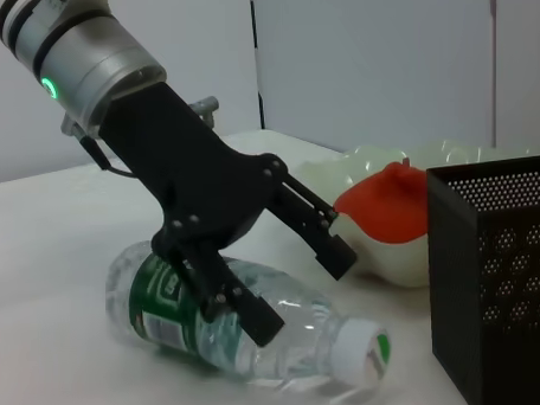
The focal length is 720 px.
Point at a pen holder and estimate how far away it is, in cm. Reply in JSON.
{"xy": [526, 233], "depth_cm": 32.5}
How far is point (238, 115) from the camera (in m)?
0.972
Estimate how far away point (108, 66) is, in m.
0.368
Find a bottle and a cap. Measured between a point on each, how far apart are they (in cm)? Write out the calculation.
Bottle: pixel (326, 344), depth ≈ 35.6 cm
Cap: pixel (360, 349), depth ≈ 34.7 cm
Difference in the image plane ≈ 1.6 cm
Depth difference = 35.6 − 34.7 = 0.9 cm
Straight-line distance = √(difference in the image plane² + depth difference²) = √(1.6² + 0.9²) = 1.8 cm
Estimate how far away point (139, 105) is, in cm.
36.9
